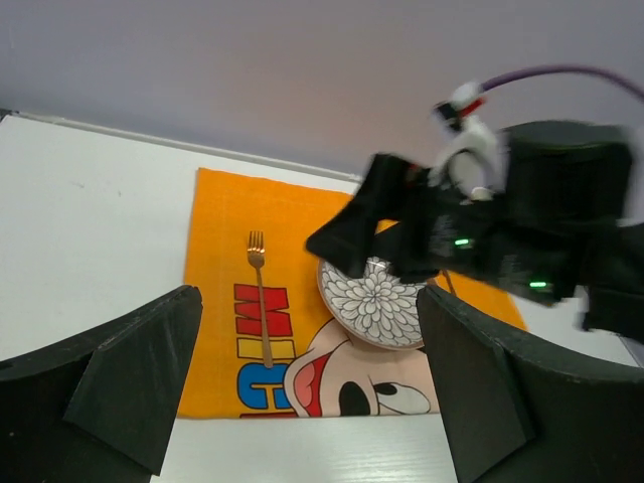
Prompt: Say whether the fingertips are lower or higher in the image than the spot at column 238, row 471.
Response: higher

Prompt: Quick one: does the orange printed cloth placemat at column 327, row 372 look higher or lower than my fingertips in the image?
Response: lower

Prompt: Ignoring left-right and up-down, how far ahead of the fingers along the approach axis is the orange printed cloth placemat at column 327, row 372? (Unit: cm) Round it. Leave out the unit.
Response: 11

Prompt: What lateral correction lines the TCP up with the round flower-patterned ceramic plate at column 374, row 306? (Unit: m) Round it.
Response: right: 0.08

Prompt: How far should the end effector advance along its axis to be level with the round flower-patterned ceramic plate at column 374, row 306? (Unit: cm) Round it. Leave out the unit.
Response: 22

